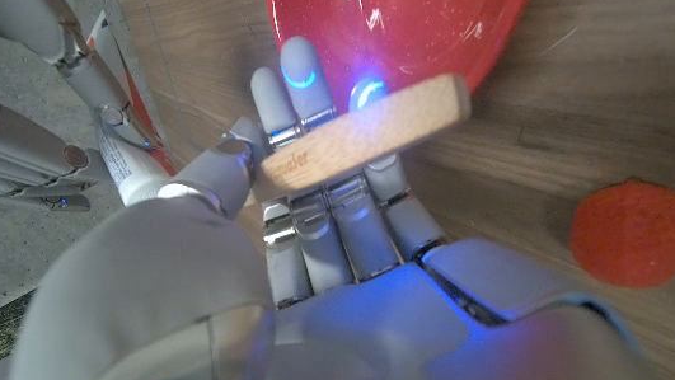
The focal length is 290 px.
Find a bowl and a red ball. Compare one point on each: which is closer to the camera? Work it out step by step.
Bowl: at (397, 22), depth ≈ 18.7 cm
Red ball: at (638, 233), depth ≈ 11.3 cm
Depths: 11.3 < 18.7
Closer to the camera: red ball
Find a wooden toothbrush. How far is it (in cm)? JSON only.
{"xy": [364, 130], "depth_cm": 9.9}
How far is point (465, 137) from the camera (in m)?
0.185
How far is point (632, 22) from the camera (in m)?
0.117
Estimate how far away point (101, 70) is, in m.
0.170
